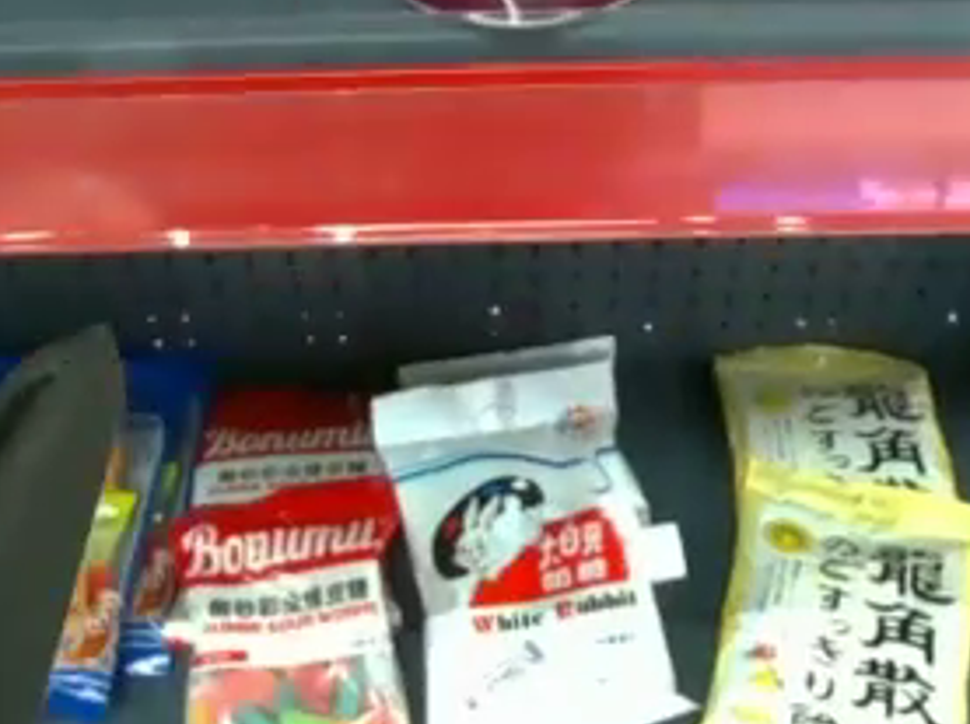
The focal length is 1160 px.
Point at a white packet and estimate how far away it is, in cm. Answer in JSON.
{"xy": [520, 515], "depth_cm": 62.9}
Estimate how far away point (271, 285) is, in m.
0.70
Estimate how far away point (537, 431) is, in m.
0.66
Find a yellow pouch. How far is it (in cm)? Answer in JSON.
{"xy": [856, 592], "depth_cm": 61.8}
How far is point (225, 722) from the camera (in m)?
0.58
